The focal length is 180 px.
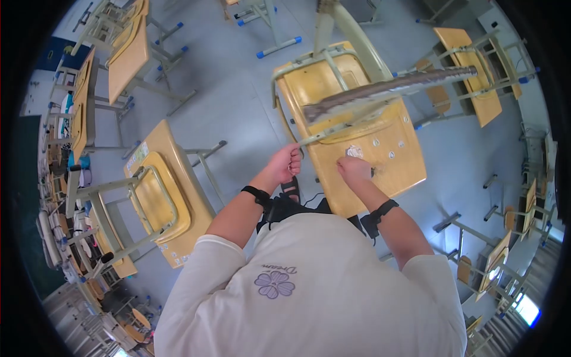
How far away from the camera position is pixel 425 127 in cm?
128.7

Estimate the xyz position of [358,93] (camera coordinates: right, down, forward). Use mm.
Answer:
(68, -89, 165)

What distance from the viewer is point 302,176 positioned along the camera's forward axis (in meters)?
1.409

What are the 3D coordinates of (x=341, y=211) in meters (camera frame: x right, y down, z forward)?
(0.170, 0.109, 0.612)

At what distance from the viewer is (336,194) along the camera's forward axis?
1.986 ft

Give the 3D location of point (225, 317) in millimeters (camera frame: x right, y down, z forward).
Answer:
(-74, 152, 150)

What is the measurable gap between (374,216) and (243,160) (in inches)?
43.09

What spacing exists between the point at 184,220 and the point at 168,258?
300mm

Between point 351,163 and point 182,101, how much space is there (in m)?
1.604

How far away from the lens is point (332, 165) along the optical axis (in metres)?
0.587

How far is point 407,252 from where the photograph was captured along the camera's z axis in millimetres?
326

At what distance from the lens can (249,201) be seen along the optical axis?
1.361 ft

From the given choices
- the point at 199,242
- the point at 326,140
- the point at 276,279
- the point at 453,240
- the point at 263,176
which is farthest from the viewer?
the point at 453,240

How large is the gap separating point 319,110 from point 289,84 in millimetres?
450

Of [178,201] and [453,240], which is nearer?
[178,201]

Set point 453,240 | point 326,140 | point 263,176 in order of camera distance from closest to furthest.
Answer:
1. point 263,176
2. point 326,140
3. point 453,240

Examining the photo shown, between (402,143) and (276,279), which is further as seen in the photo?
(402,143)

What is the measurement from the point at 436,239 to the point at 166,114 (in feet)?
10.344

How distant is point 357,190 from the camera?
47.7cm

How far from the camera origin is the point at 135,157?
2.027 feet

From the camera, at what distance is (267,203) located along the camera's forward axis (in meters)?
0.453

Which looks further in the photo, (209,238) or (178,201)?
(178,201)

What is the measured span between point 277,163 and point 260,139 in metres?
0.916
